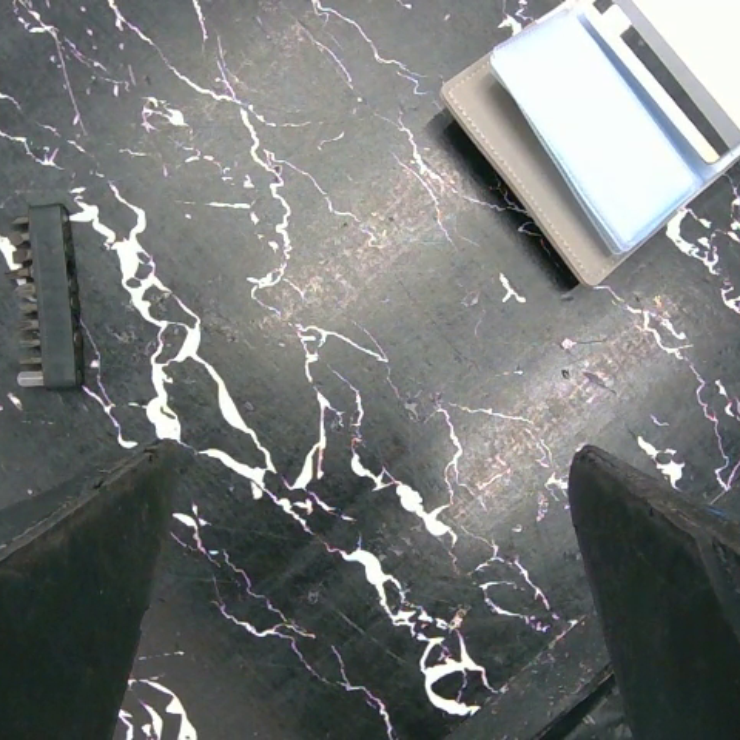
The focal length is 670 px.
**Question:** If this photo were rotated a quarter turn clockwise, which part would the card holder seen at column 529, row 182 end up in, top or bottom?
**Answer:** bottom

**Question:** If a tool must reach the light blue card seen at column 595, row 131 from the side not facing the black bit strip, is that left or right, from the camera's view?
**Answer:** right

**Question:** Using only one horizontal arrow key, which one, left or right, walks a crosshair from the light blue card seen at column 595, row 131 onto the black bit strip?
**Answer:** left

